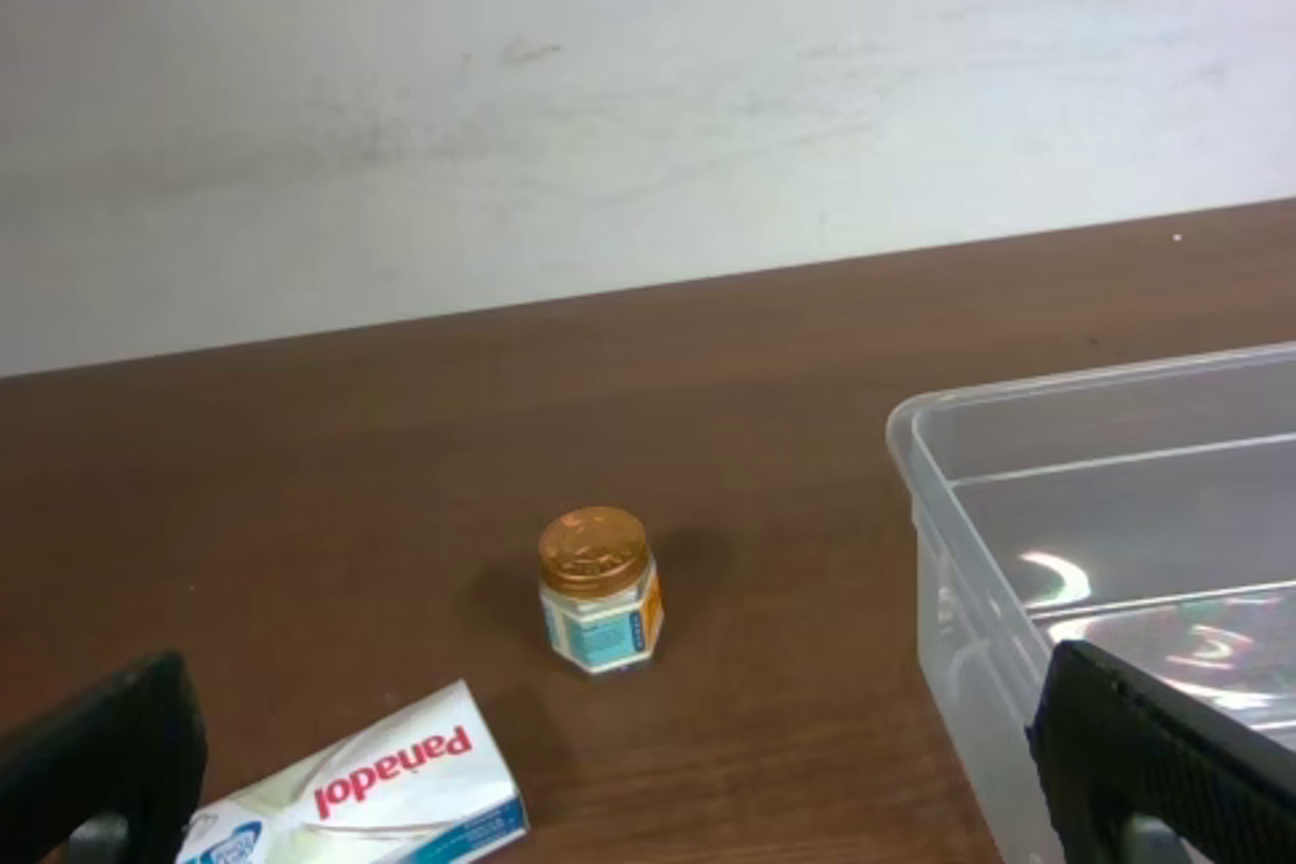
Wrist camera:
Q: Which of the two, the small gold-lidded jar or the white Panadol box, is further from the camera? Use a full sentence.
A: Comparing the small gold-lidded jar with the white Panadol box, the object at greater depth is the small gold-lidded jar.
Q: Quick check: width of the small gold-lidded jar? Use a full sentence.
A: The breadth of the small gold-lidded jar is about 44 mm.
Q: Could you work out the distance between the small gold-lidded jar at (601, 590) and the white Panadol box at (364, 788)? Use a full sentence.
A: The distance from the small gold-lidded jar to the white Panadol box is 97 mm.
